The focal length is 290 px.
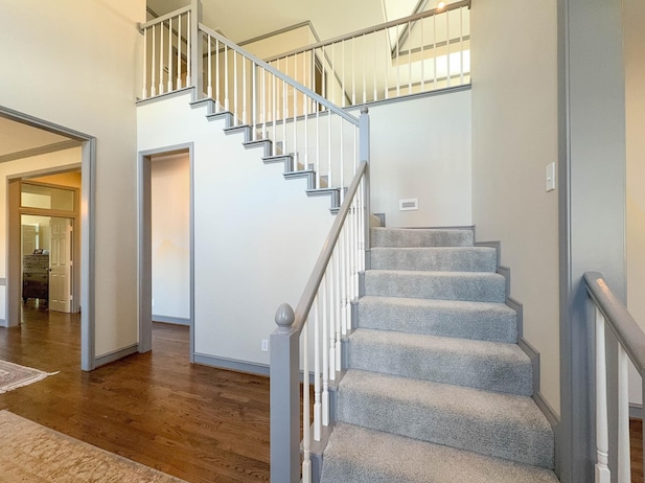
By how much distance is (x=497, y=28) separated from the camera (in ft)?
7.01

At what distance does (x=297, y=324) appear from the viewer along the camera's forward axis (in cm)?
116

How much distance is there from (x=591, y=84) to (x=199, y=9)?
12.5 ft

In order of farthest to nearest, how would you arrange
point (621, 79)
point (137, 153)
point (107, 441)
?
point (137, 153)
point (107, 441)
point (621, 79)

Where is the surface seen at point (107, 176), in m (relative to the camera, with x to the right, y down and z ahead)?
(-2.29, -0.69, 3.05)

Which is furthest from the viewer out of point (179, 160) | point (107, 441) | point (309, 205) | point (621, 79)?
point (179, 160)

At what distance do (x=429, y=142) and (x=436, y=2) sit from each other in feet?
12.2

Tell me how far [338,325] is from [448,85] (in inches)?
121

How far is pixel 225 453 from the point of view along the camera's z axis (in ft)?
5.53

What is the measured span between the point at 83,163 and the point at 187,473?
300cm

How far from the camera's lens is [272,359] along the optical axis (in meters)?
1.12

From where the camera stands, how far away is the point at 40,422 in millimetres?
1963

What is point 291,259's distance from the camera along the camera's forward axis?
2727 millimetres

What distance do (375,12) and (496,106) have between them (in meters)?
3.50

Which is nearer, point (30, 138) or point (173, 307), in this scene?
point (30, 138)

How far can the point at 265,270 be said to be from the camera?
281cm

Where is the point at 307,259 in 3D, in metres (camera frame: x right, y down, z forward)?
(-0.14, 0.17, 2.67)

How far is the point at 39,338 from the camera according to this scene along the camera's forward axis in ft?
12.4

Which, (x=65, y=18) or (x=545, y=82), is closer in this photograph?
(x=545, y=82)

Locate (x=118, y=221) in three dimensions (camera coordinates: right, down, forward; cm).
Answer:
(-225, -22, 316)

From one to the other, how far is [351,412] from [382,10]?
217 inches

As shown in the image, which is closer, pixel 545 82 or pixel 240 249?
pixel 545 82

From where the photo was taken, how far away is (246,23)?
461cm
